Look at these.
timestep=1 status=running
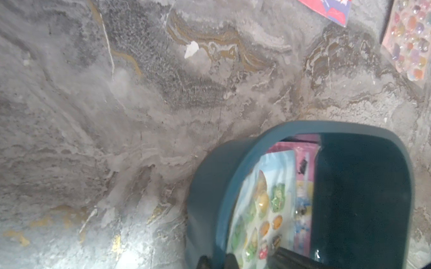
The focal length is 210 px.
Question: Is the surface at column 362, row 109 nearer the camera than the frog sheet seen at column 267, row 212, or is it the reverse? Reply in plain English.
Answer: The frog sheet seen at column 267, row 212 sits closer.

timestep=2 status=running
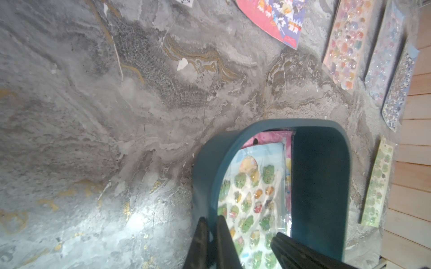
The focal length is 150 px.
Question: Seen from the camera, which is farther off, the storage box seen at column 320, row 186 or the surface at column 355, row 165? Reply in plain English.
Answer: The surface at column 355, row 165.

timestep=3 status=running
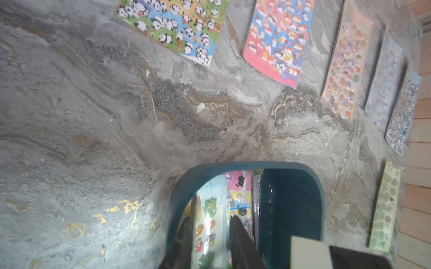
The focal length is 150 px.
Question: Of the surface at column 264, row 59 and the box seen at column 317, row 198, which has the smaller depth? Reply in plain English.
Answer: That would be the box seen at column 317, row 198.

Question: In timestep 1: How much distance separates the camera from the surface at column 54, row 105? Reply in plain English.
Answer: About 11.3 cm from the camera.

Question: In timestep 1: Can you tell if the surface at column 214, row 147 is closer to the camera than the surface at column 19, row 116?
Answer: no

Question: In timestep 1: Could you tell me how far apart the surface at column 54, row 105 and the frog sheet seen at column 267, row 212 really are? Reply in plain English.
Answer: About 14.5 cm.

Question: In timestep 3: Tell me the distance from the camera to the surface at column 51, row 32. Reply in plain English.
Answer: It's 12.0 cm away.

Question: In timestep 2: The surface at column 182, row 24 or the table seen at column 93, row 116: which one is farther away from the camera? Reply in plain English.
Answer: Looks like the surface at column 182, row 24.

